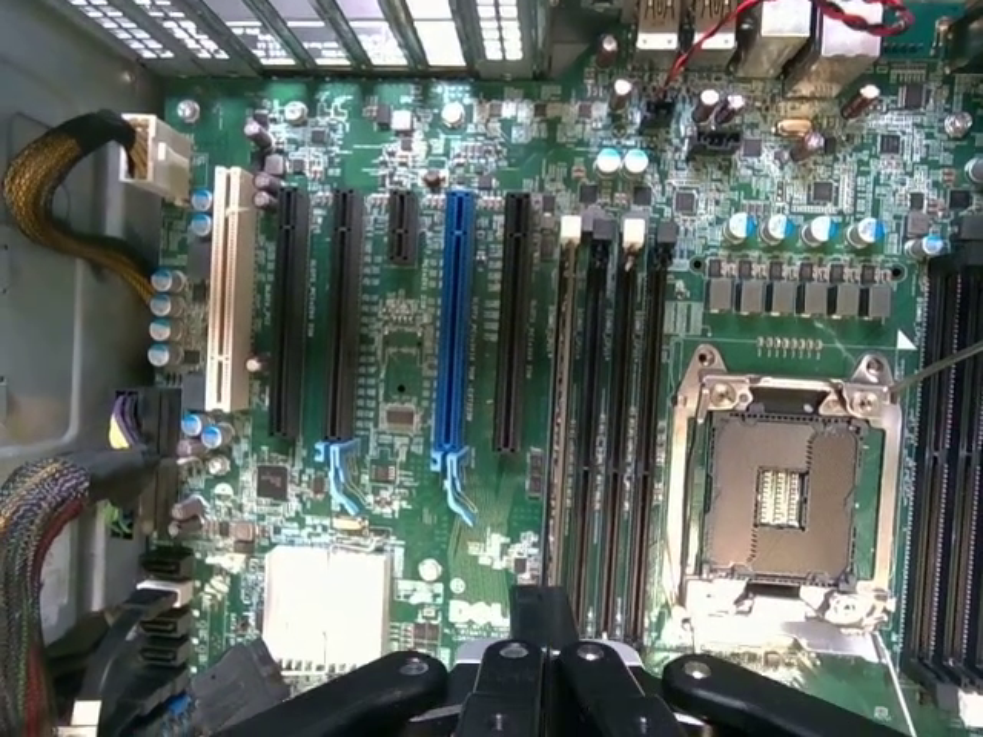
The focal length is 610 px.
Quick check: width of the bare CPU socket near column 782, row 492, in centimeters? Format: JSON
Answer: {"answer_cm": 4.8}
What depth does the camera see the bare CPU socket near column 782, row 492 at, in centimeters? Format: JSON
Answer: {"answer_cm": 20.9}
